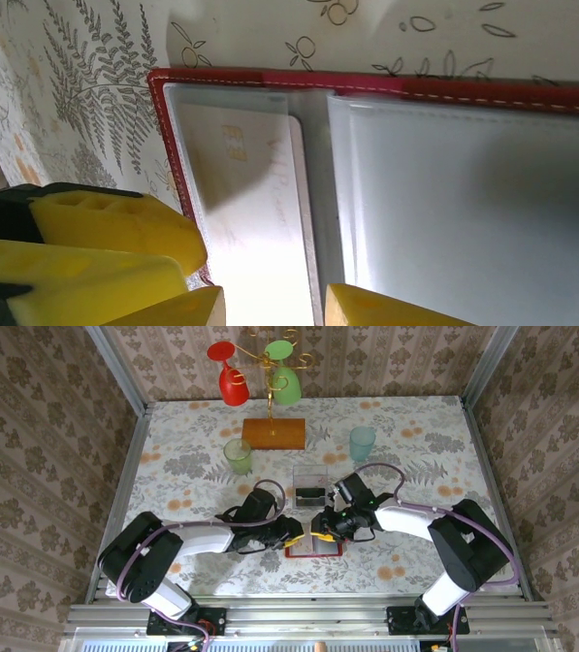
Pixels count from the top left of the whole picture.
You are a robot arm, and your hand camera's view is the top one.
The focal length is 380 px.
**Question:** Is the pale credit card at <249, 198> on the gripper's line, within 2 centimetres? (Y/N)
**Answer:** Y

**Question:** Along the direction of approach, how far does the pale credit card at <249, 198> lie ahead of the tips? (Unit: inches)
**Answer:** 1.6 inches

